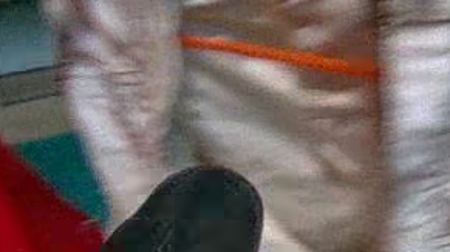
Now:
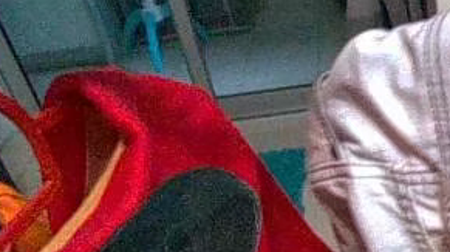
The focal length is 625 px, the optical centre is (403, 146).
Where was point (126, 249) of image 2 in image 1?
on the gripper
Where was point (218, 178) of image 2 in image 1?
on the gripper
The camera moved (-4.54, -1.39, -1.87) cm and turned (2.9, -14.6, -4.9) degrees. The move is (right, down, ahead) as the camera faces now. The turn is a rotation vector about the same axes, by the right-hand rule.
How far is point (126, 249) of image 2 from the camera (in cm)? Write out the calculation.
In image 1: it moves with the camera, so can't triangulate
Depth by eye ≈ 7.1 cm
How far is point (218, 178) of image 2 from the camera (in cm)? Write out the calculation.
In image 1: it moves with the camera, so can't triangulate
Depth by eye ≈ 9.3 cm
